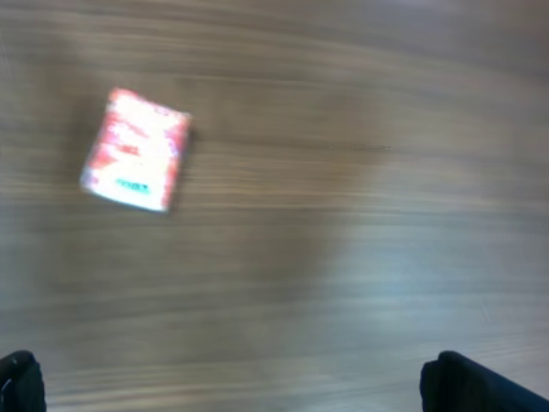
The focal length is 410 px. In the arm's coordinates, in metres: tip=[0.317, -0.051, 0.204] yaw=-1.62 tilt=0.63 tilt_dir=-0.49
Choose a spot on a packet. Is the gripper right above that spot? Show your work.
Packet: pixel (135, 151)
Going straight down, the gripper lands at: (148, 303)
Error right in the picture ≈ -0.015 m
Error up in the picture ≈ 0.104 m
Picture right, in the arm's axes = (cos(yaw), sin(yaw)) = (cos(-1.62), sin(-1.62)) = (-0.049, -0.999)
Picture up, in the arm's axes = (-sin(yaw), cos(yaw)) = (0.999, -0.049)
Move = error right * picture right + error up * picture up = -0.015 * (-0.049, -0.999) + 0.104 * (0.999, -0.049) = (0.105, 0.010) m
New position = tip + move = (0.317, -0.051) + (0.105, 0.010) = (0.422, -0.041) m
Distance to move = sqrt(0.105^2 + 0.010^2) = 0.105 m
Lined up (within 0.02 m)? 0.105 >= 0.02, so no
